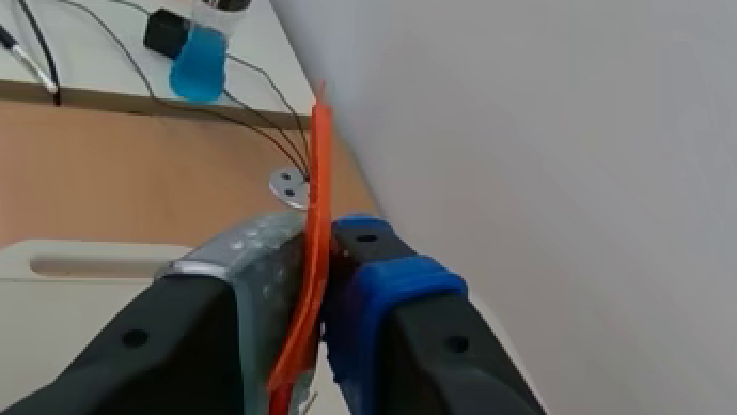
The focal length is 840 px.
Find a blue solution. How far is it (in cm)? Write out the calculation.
Position in the image: (201, 63)
Opposite edges: (195, 101), (200, 26)
Span in pixels = sqrt((200 - 195)**2 + (101 - 26)**2) = 75 px
Real span ~ 9.1 cm
Distance = focal length * real span / span in pixels = 840 * 9.1 / 75 = 101.9 cm
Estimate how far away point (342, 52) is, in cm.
113.3
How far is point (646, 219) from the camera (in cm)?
68.8
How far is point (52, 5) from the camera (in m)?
1.06
